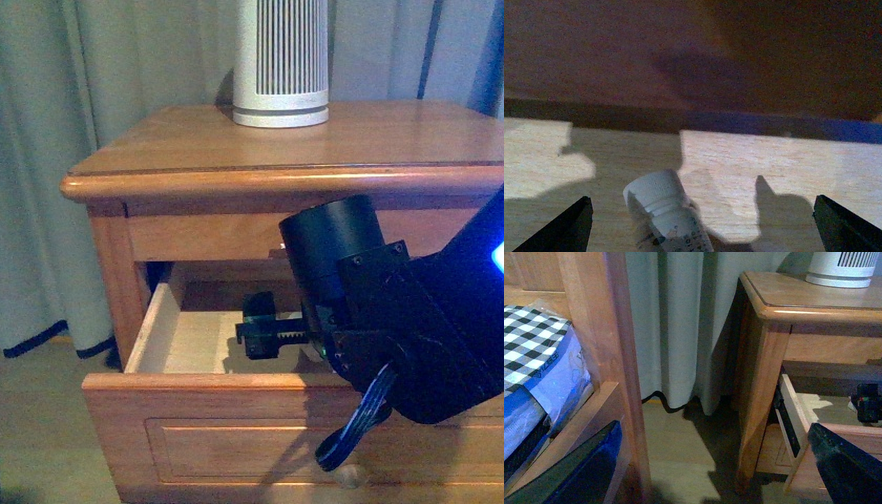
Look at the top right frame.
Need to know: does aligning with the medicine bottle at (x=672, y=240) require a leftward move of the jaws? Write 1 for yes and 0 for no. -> 1
